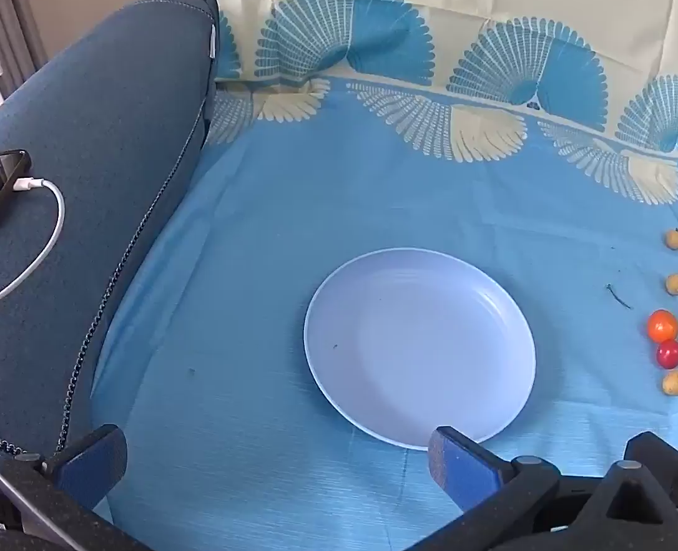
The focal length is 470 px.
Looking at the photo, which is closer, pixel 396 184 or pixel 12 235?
pixel 12 235

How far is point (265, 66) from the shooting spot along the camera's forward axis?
598 millimetres

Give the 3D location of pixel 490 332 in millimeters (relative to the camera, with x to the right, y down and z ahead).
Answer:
(133, 48, 391)

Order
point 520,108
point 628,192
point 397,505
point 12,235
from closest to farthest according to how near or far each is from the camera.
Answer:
point 12,235
point 397,505
point 628,192
point 520,108

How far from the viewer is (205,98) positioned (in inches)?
22.37

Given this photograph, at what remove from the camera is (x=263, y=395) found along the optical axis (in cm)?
34.4

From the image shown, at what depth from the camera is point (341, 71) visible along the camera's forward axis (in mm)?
615

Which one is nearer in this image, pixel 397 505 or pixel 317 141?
pixel 397 505

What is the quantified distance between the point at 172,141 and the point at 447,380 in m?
0.370

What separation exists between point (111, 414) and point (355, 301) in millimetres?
224

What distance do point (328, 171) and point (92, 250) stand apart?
0.280 m

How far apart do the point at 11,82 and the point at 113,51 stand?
47.8cm

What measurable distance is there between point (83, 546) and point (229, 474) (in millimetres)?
267

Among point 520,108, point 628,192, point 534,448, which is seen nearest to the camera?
point 534,448

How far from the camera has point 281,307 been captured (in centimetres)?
40.0

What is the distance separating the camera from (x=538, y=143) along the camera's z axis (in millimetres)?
601

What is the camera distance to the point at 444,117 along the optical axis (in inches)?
23.61

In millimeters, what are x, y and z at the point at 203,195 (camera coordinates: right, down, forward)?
(-141, -87, 473)

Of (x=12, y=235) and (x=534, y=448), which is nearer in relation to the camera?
(x=12, y=235)

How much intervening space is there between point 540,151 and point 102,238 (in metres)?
0.553

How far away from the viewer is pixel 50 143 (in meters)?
0.313

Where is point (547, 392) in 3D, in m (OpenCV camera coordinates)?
(0.179, 0.094, 0.358)

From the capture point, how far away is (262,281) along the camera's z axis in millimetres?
418
